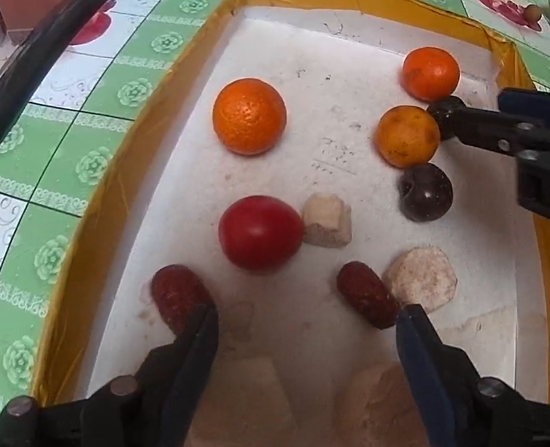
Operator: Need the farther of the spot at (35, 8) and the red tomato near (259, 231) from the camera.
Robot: spot at (35, 8)
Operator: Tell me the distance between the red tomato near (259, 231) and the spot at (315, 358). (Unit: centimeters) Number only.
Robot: 5.4
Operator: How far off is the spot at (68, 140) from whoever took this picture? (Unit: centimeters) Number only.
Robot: 17.6
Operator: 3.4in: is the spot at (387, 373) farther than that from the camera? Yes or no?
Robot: Yes
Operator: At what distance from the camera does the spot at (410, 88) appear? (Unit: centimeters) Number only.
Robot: 20.2
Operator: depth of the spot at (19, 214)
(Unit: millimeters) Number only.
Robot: 154
